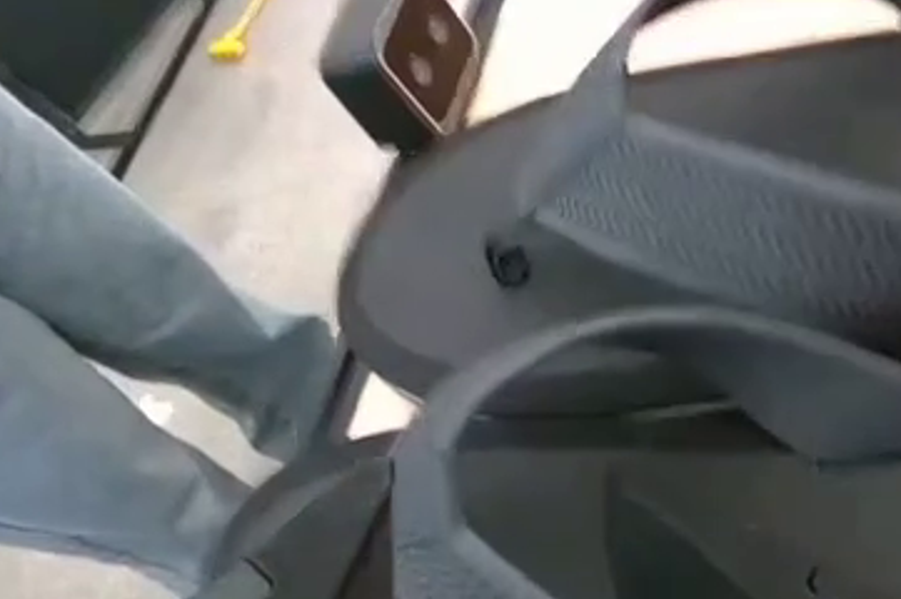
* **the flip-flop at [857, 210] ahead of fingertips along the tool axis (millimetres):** 51
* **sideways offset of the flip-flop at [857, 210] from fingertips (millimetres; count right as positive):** 69
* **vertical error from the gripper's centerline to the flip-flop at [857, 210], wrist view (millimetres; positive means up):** 28
